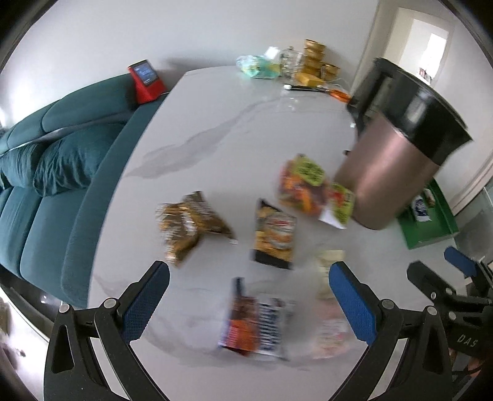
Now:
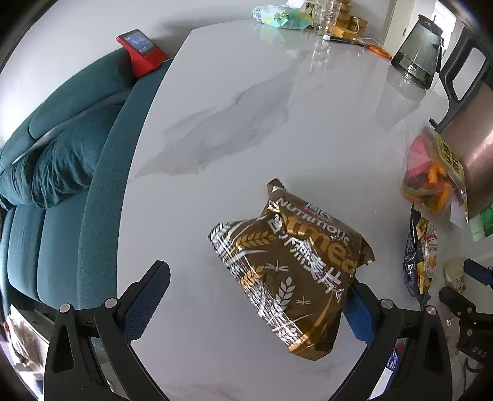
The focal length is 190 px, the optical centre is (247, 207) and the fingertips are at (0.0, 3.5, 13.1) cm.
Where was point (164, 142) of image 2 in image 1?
[142, 162]
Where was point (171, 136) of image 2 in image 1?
[147, 158]
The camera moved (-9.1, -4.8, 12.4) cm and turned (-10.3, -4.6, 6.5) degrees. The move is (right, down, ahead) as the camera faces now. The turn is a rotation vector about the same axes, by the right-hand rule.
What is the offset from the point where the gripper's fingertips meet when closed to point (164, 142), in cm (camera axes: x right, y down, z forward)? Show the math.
In image 1: (142, 162)
Lens distortion: too large to triangulate
Estimated depth ~ 16.7 cm
Right of the camera ~ -8.2 cm
Down from the camera ~ -6.4 cm
Offset = (right, down, depth) - fingertips = (-8.2, -6.4, 16.7) - (0.0, 3.5, 13.1) = (-8.2, -9.9, 3.6) cm
If I closed now, would that point be between the fingertips? no
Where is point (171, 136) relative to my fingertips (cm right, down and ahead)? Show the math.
In image 1: (147, 158)
Lens distortion: too large to triangulate
Estimated depth ~ 17.1 cm
Right of the camera ~ -7.7 cm
Down from the camera ~ -7.2 cm
Offset = (right, down, depth) - fingertips = (-7.7, -7.2, 17.1) - (0.0, 3.5, 13.1) = (-7.7, -10.7, 4.0) cm
If I closed now, would that point be between the fingertips? no
